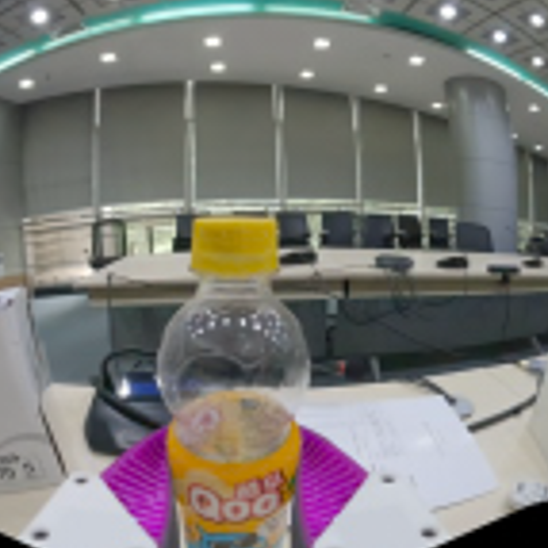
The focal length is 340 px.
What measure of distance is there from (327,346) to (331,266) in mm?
536

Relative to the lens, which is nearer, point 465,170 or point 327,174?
point 465,170

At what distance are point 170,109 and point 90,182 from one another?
161.0 cm

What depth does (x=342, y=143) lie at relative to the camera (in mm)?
5244

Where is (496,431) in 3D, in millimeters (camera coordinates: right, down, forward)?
(335, 216, 363)

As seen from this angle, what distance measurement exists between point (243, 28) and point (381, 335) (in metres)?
3.248

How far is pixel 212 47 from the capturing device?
3261 mm

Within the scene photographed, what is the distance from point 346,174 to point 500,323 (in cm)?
395.3

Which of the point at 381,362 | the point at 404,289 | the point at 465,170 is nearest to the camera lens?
the point at 404,289

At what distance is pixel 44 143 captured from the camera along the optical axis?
12.770 feet

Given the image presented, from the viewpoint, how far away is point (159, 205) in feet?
15.147

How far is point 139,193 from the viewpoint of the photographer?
14.789 feet

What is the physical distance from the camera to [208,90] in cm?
450.2

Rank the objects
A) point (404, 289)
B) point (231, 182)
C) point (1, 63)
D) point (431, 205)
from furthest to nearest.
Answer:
point (431, 205) → point (231, 182) → point (1, 63) → point (404, 289)

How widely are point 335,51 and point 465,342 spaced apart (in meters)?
3.538

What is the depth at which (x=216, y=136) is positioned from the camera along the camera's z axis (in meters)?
4.677

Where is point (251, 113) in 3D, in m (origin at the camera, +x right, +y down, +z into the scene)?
(-0.292, -2.493, 4.749)

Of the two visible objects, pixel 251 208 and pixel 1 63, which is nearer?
pixel 1 63

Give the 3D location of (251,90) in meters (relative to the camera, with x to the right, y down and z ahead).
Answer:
(-0.278, -2.889, 4.674)

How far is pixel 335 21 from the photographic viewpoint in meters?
2.627

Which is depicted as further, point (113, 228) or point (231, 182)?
point (231, 182)

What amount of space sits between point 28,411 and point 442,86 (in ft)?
18.369

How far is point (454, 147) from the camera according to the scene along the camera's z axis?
3.968m
